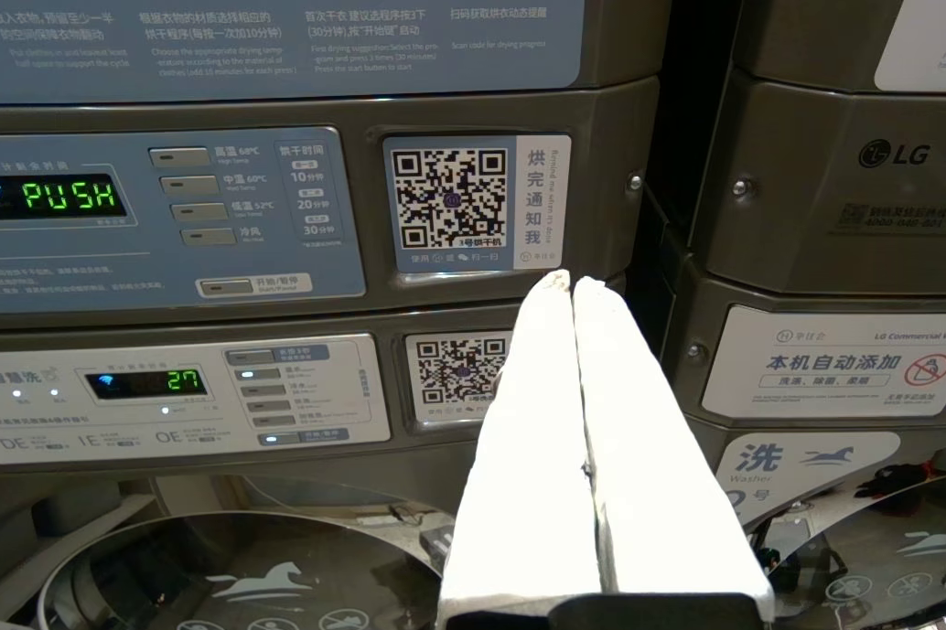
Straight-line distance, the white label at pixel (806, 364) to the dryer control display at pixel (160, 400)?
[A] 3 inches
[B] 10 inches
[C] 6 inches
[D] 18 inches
D
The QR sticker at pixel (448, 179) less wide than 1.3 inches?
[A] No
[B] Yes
A
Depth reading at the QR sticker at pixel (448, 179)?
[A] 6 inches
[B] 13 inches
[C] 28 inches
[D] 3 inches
B
